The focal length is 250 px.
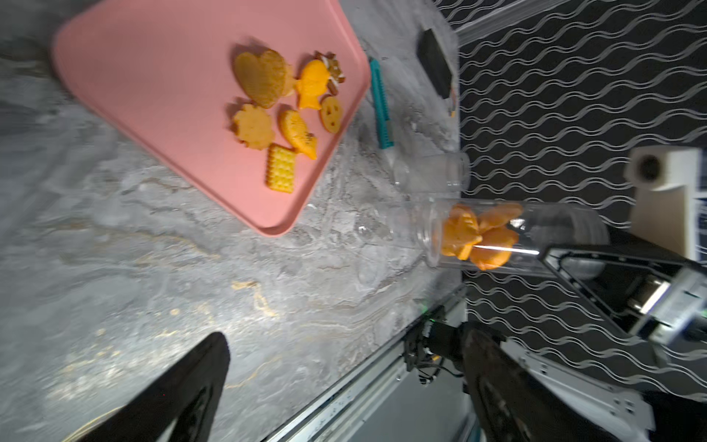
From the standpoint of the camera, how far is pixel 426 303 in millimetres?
558

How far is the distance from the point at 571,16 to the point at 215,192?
918 millimetres

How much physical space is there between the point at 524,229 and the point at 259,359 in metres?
0.30

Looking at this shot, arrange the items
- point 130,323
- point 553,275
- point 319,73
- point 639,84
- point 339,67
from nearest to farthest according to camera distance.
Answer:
point 130,323 < point 553,275 < point 319,73 < point 339,67 < point 639,84

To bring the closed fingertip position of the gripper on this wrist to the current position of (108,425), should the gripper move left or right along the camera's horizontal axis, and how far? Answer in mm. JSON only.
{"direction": "left", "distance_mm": 56}

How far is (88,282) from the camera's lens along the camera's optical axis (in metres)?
0.18

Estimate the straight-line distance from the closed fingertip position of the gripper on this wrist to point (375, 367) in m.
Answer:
0.38

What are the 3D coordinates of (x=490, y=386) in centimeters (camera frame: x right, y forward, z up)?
(4.7, 8.2, -5.5)

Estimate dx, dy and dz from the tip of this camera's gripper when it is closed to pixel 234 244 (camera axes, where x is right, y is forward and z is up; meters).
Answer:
(-0.115, 0.155, 0.017)

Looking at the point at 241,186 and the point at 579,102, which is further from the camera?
the point at 579,102

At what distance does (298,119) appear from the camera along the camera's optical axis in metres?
0.28

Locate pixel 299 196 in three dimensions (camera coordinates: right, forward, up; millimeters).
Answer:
(-60, 302, 15)

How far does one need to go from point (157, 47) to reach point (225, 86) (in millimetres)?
54

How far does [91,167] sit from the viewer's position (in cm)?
17.6

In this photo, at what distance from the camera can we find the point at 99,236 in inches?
7.06

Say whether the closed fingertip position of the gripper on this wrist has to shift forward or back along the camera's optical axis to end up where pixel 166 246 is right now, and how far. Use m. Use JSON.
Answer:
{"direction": "forward", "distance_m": 0.113}

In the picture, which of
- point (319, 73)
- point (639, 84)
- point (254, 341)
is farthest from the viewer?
point (639, 84)

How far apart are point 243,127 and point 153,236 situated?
11.9cm

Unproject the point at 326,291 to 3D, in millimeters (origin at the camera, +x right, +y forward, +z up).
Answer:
(-30, 338, -105)

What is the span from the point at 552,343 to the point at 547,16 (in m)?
0.81

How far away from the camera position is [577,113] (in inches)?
24.41

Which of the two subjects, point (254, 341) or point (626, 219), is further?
point (626, 219)

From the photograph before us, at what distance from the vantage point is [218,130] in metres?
0.23

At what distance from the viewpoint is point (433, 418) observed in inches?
22.88

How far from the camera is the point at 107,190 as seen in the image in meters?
0.18

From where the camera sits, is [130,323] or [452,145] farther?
[452,145]

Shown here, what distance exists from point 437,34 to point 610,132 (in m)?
0.46
